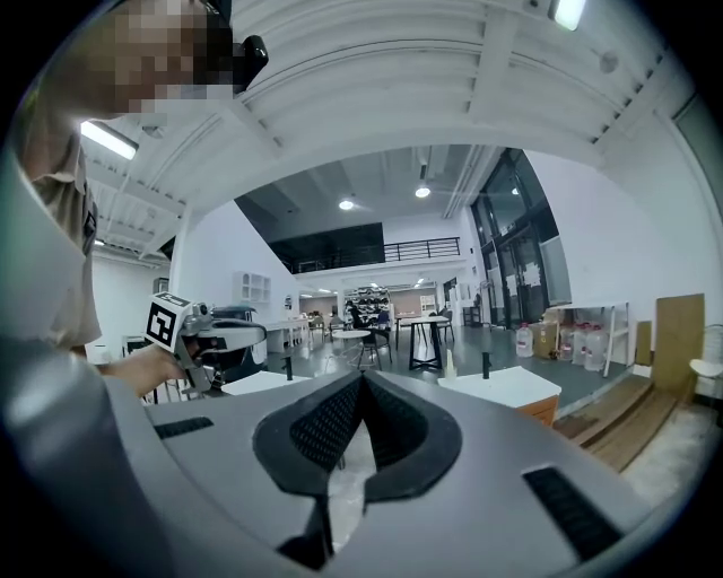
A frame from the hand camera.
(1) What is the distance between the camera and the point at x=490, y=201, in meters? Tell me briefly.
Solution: Depth: 4.48 m.
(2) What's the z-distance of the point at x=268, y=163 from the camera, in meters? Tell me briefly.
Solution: Around 1.33 m.
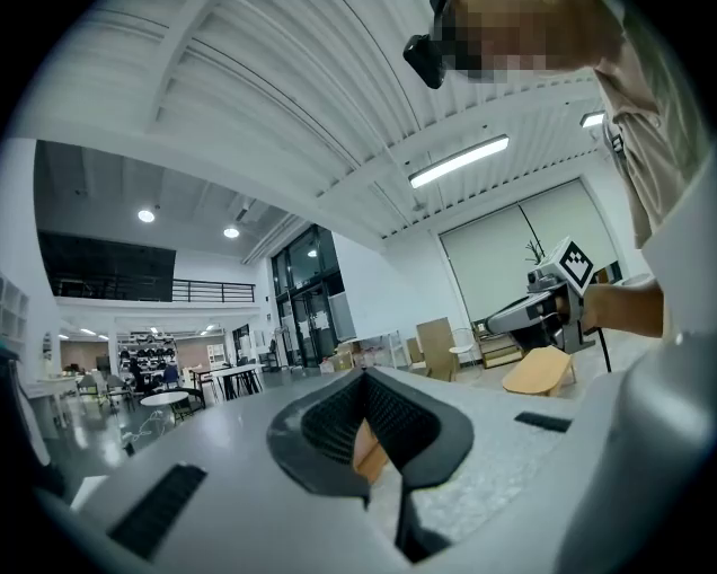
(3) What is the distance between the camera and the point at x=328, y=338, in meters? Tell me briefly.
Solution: Depth: 5.02 m.
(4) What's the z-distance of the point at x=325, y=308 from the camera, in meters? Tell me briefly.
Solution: Around 5.08 m.
